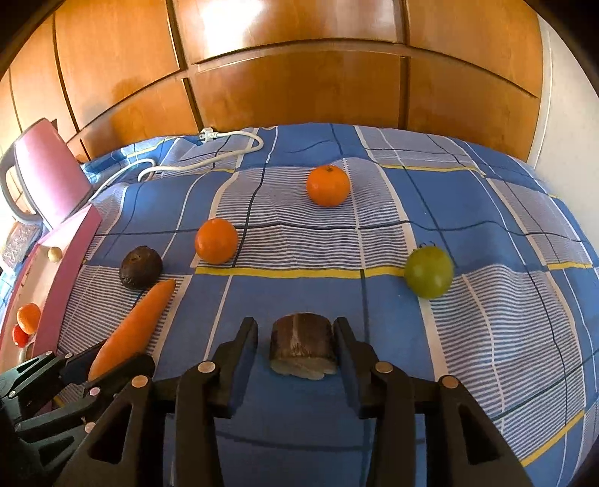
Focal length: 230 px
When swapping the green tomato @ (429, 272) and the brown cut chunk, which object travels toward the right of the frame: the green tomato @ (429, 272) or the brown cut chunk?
The brown cut chunk.
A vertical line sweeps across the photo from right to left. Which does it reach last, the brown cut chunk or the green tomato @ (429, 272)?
The brown cut chunk.
